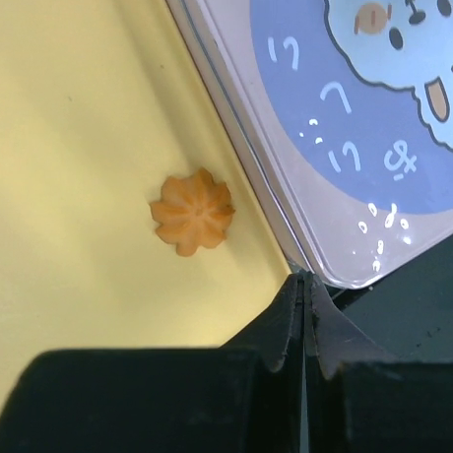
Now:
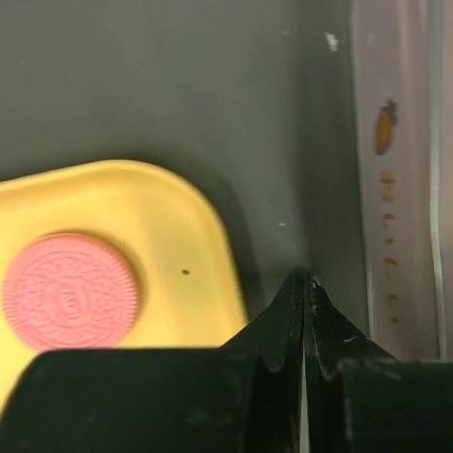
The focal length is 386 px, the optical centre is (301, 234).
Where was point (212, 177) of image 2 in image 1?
out of view
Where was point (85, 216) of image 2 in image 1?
out of view
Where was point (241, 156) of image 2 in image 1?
out of view
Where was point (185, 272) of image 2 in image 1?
out of view
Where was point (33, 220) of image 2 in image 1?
out of view
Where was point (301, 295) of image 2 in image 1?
on the gripper
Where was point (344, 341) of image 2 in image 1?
on the gripper
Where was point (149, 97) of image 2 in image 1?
out of view
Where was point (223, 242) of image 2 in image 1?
out of view
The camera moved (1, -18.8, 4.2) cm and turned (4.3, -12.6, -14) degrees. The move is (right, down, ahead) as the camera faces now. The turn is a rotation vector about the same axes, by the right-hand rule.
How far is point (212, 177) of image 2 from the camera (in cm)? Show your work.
Same point in image 1: out of view, so can't triangulate
Depth ≈ 14.2 cm
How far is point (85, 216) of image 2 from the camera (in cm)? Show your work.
Same point in image 1: out of view, so can't triangulate
Depth ≈ 13.3 cm
